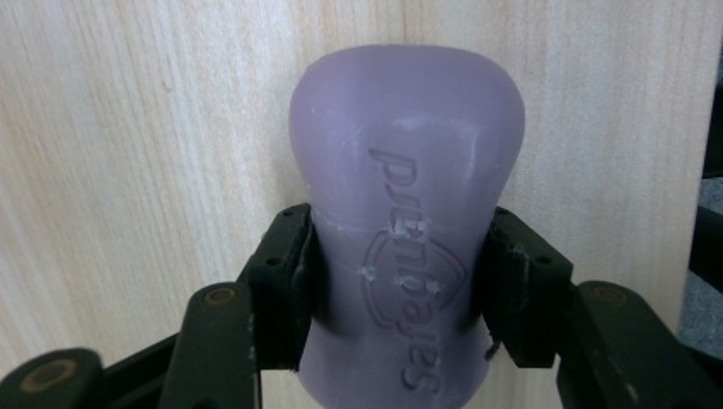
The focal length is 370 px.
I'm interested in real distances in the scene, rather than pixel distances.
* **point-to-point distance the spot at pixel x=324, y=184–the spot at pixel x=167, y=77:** 59 mm
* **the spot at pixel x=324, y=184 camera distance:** 67 mm
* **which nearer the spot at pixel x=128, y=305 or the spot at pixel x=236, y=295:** the spot at pixel x=236, y=295
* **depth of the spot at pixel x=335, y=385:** 80 mm
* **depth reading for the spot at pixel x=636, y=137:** 101 mm
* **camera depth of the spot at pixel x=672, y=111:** 99 mm
